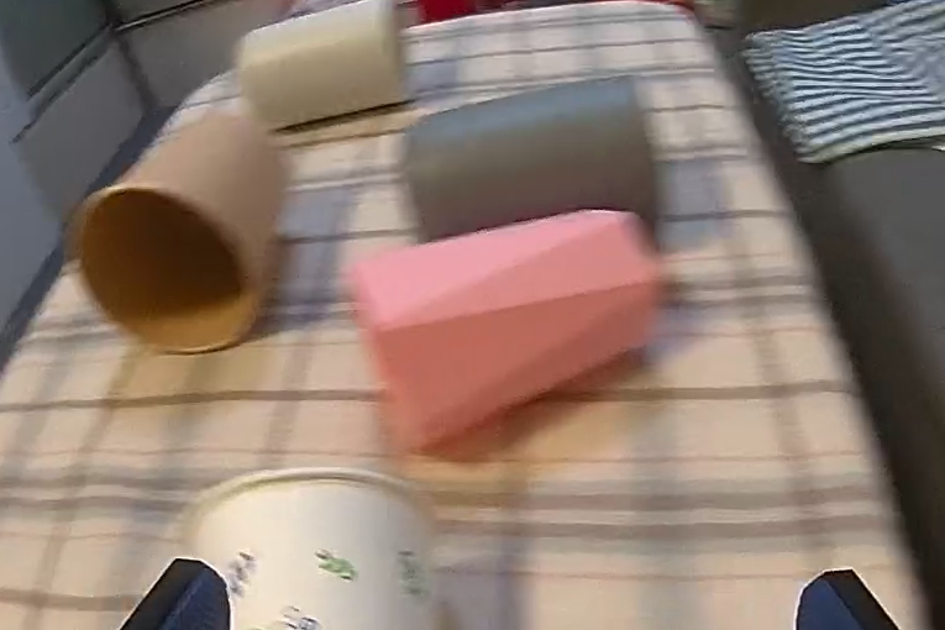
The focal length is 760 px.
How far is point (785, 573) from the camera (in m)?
0.210
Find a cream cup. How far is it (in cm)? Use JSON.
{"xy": [326, 63], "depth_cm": 42.3}
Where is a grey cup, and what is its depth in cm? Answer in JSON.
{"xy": [530, 156], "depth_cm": 28.4}
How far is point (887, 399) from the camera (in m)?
0.622
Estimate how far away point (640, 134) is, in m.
0.281
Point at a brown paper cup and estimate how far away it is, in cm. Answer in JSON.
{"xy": [184, 242], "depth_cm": 36.3}
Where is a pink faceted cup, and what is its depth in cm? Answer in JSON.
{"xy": [512, 323], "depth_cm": 23.7}
